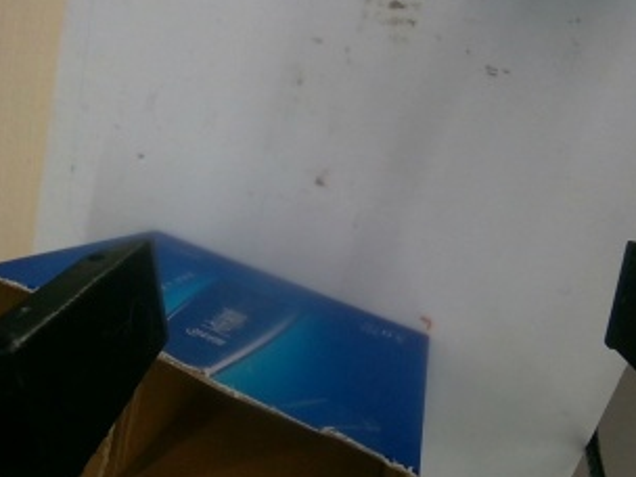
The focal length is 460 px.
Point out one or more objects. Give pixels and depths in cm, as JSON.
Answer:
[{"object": "blue box", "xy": [296, 354], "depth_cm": 26.4}]

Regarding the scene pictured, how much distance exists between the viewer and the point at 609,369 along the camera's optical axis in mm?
318

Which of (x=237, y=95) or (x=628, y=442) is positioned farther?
(x=628, y=442)

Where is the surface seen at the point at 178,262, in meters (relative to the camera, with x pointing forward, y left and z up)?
(0.343, 0.103, -0.018)

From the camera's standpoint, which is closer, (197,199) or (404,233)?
(404,233)

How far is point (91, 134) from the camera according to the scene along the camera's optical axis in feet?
1.28

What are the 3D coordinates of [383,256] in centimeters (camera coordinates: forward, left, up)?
(34.5, -5.1, -1.4)

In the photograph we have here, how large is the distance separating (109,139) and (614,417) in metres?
1.10

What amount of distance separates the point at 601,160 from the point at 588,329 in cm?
12.1

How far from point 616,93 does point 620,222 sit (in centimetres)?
8.7

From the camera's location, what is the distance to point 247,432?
1.252 feet

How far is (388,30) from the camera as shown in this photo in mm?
316

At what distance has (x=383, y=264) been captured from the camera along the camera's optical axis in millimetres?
347

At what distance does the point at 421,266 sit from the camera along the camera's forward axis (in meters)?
0.34

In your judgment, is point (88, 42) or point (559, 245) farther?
point (88, 42)

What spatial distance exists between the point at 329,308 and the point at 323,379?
99 millimetres

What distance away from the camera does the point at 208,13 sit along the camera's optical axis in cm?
34.7

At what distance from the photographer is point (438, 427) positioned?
1.177 feet
